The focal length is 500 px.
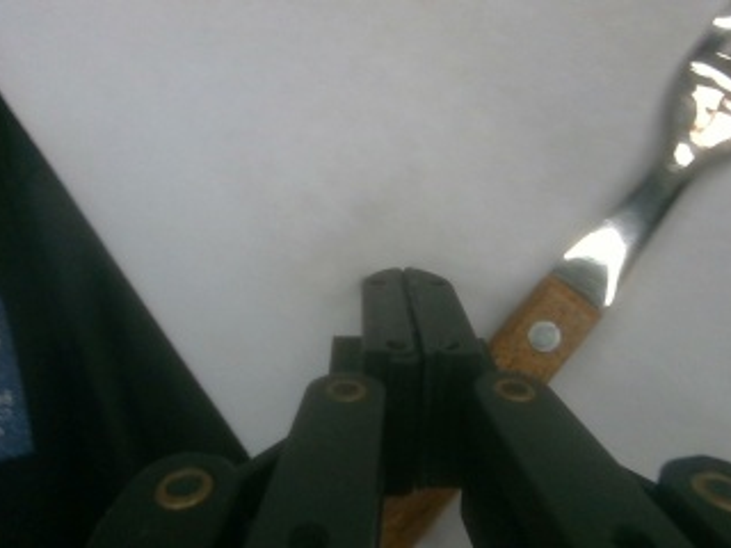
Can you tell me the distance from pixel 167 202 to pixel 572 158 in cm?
9.9

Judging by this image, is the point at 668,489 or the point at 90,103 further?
the point at 90,103

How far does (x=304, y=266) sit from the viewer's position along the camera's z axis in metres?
0.119

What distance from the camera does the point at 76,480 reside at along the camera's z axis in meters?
0.145

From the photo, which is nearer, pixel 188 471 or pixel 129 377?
pixel 188 471

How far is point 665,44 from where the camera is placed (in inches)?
4.50

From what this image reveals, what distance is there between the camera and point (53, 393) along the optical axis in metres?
0.148

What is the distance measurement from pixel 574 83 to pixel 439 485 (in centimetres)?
9.4

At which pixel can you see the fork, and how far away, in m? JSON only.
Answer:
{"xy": [675, 160], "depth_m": 0.111}

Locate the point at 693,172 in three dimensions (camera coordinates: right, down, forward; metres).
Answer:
(0.072, -0.022, 0.110)

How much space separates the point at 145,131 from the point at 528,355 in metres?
0.109

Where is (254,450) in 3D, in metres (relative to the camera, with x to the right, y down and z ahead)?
(-0.026, 0.041, 0.114)

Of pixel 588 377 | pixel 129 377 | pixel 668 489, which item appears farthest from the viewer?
pixel 129 377

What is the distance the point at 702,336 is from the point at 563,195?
0.042 m

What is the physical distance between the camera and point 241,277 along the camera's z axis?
0.121 m

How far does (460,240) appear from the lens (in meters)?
0.115

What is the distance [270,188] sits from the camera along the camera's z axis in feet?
0.402

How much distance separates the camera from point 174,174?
0.414 ft
